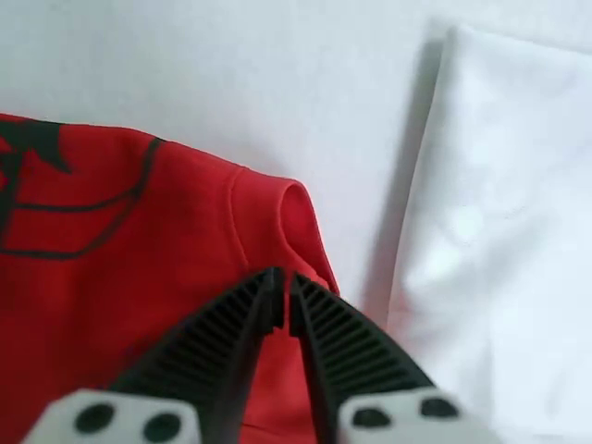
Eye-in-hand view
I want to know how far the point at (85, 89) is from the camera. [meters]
0.165
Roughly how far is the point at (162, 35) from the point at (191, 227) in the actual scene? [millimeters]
79
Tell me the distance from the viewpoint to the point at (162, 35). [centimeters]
16.3
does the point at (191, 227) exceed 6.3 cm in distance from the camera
yes
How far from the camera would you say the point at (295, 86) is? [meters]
0.167
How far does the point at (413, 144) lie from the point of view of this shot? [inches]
6.8
